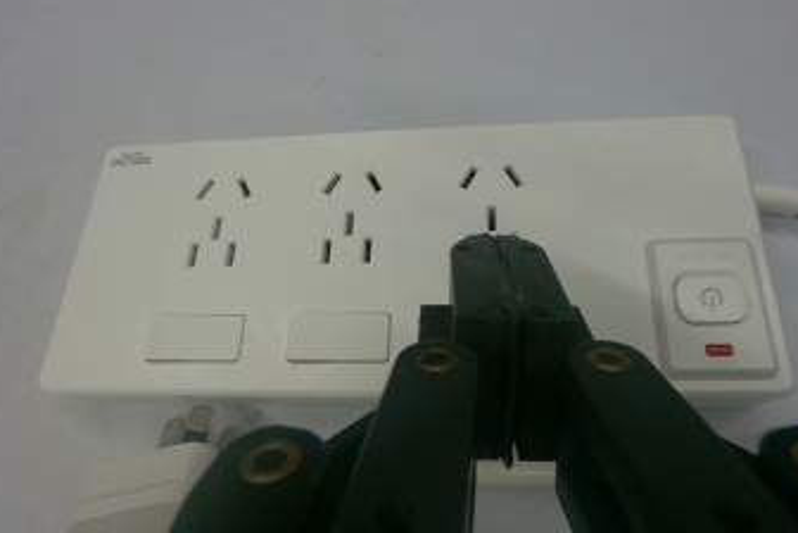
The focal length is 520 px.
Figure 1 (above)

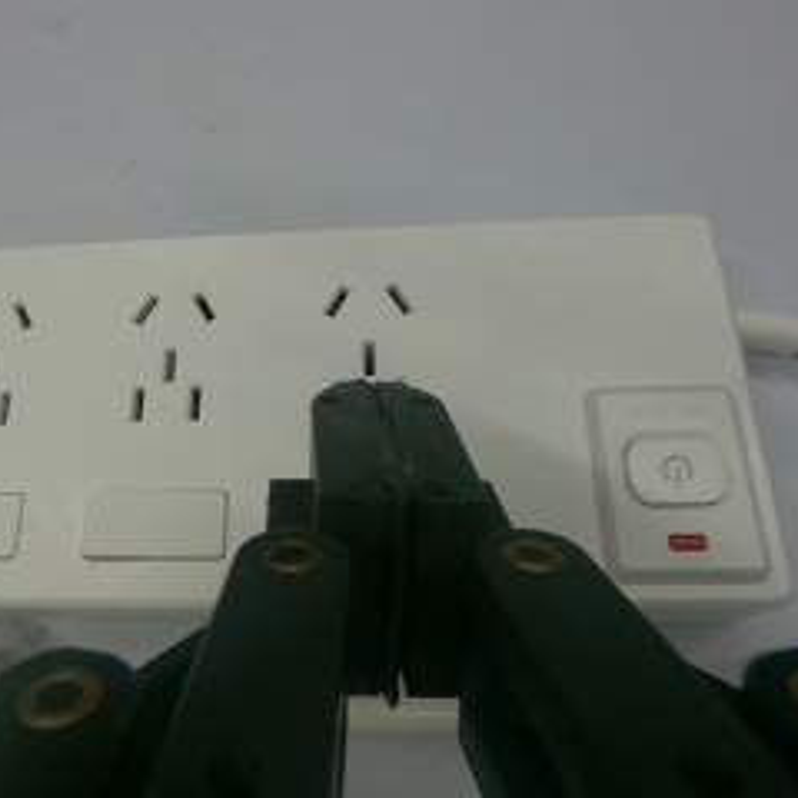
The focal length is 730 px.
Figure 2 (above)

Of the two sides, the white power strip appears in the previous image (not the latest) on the left.
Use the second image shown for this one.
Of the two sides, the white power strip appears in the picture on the left.
